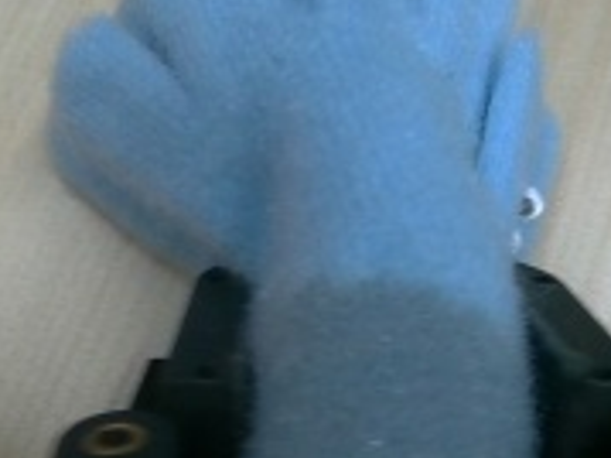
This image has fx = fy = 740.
Measured point to point, the surface at (578, 46) and the surface at (435, 100) are 56 millimeters apart.
Relative to the camera, the surface at (578, 46) sits at a depth of 134 millimeters.
The range from the camera to the surface at (332, 93) is 89 millimeters.
When the surface at (534, 206) and the surface at (196, 107) are compared by distance to the camera, the closer is the surface at (196, 107).
In this photo, of the surface at (35, 258) and the surface at (435, 100), the more distant one is the surface at (35, 258).
